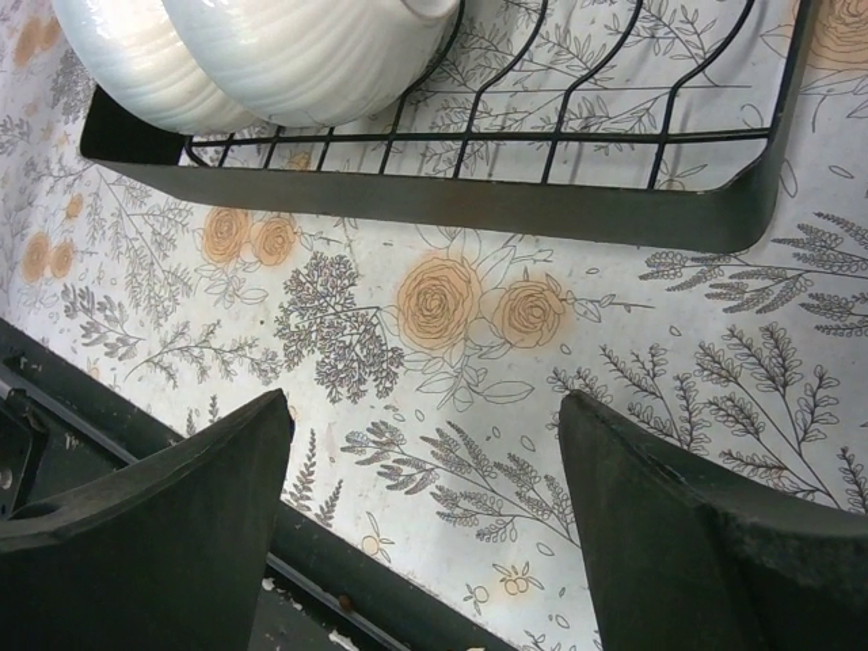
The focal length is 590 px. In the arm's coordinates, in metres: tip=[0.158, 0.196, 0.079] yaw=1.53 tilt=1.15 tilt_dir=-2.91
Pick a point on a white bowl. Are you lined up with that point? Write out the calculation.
White bowl: pixel (313, 60)
Going straight down, the gripper lands at: (538, 417)
Error right in the image: about -0.039 m
Error up in the image: about 0.113 m
Image right, in the arm's axes = (cos(yaw), sin(yaw)) = (cos(1.53), sin(1.53)) = (0.041, 0.999)
Image up, in the arm's axes = (-sin(yaw), cos(yaw)) = (-0.999, 0.041)
Move = error right * image right + error up * image up = -0.039 * (0.041, 0.999) + 0.113 * (-0.999, 0.041) = (-0.114, -0.034) m
Goal = tip + move = (0.158, 0.196) + (-0.114, -0.034) = (0.044, 0.162) m
Length of the move = sqrt((-0.114)^2 + (-0.034)^2) = 0.119 m
Lined up (within 0.02 m)? 0.119 >= 0.02, so no
